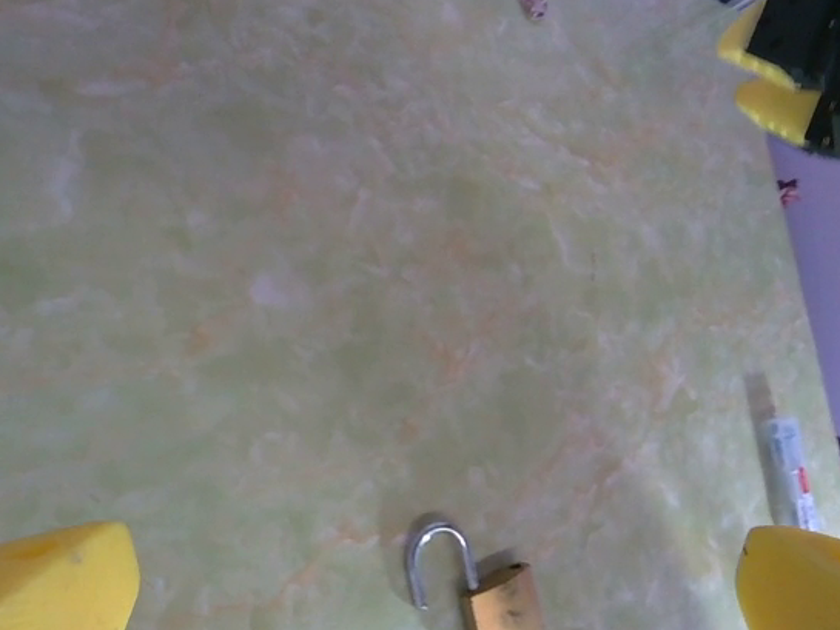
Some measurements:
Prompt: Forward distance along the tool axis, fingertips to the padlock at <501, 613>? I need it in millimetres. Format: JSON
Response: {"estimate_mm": 145}

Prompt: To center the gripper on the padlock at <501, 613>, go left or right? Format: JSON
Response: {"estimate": "right"}

